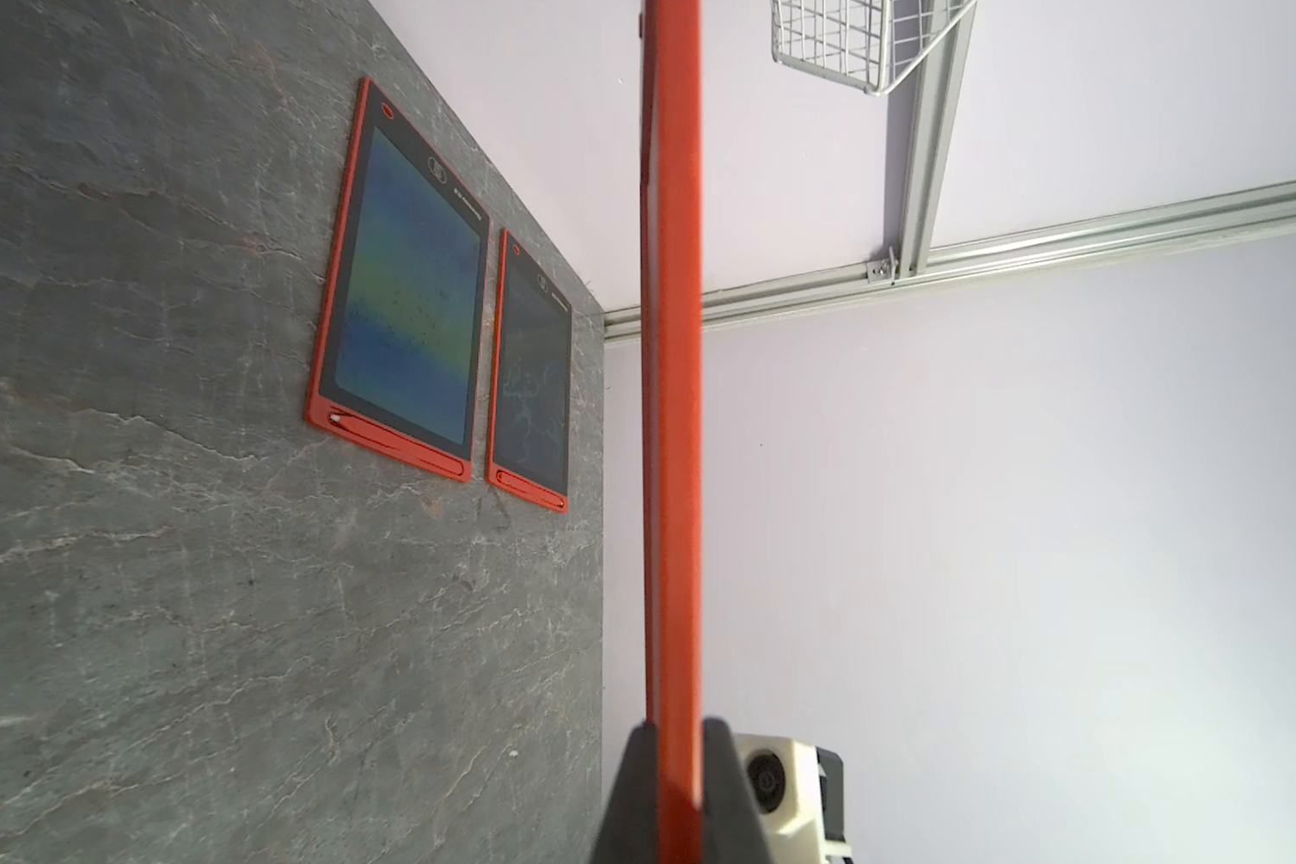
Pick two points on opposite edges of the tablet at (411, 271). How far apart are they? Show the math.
Actual span ~ 22.4 cm
Edge pixels: (387, 455), (428, 143)
Span in pixels = sqrt((428 - 387)**2 + (455 - 143)**2) = 315 px
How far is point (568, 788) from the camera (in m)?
0.541
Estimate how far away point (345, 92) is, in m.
0.359
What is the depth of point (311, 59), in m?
0.335
